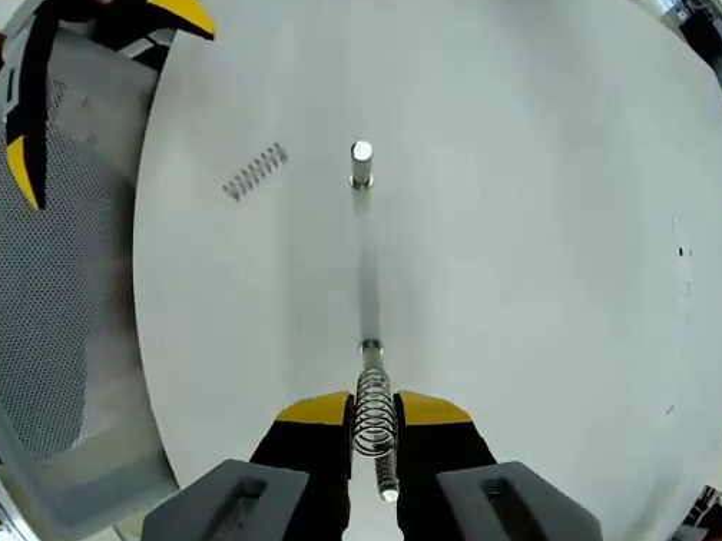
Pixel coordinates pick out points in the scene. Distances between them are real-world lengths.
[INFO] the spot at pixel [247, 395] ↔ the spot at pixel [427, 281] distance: 15.8 cm
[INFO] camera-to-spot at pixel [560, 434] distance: 20.6 cm
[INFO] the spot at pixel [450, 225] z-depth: 20.7 cm
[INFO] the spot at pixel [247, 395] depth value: 20.5 cm
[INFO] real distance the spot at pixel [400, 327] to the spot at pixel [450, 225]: 7.9 cm
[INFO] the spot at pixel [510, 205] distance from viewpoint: 20.8 cm
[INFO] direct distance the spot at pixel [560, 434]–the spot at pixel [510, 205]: 21.4 cm
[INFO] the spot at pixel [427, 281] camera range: 20.7 cm
